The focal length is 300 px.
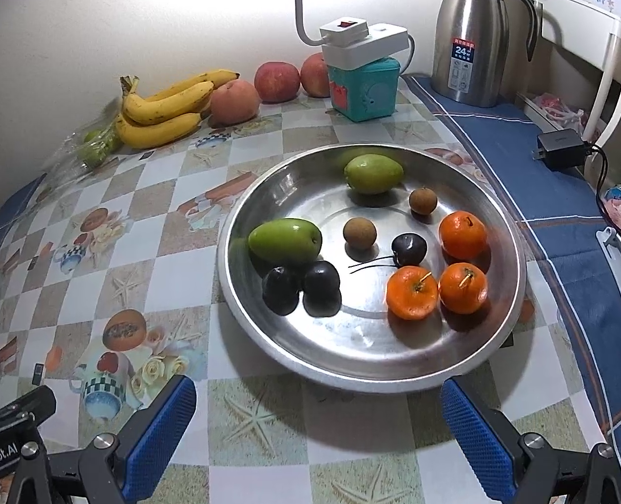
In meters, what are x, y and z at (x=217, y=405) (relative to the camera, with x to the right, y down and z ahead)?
(-0.064, 0.102, 0.176)

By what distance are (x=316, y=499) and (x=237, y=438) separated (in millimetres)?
64

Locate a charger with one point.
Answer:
(561, 146)

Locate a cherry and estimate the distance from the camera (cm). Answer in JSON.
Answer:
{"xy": [409, 249], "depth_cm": 21.6}

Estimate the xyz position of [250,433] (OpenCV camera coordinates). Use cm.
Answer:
(-4.0, 11.5, 16.3)

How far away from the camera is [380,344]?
0.192 metres

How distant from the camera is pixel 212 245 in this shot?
0.266 m

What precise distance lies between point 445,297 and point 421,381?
67mm

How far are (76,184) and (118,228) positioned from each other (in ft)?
0.756

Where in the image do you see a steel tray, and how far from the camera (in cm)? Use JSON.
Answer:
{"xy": [366, 363], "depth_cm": 18.1}

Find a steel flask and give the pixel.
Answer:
(475, 31)

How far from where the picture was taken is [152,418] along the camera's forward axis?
2.86 inches

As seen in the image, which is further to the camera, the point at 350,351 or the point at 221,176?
the point at 221,176

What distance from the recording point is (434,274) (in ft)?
0.728

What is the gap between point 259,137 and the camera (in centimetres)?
37.2

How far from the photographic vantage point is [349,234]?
0.234m

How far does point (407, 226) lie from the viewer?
25.5cm

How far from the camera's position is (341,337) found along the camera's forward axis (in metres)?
0.199

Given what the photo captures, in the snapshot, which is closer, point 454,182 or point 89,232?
point 454,182

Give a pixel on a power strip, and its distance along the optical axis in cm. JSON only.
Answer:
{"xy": [366, 46], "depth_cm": 28.6}

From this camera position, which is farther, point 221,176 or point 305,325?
point 221,176

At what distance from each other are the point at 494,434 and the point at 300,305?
0.168 m
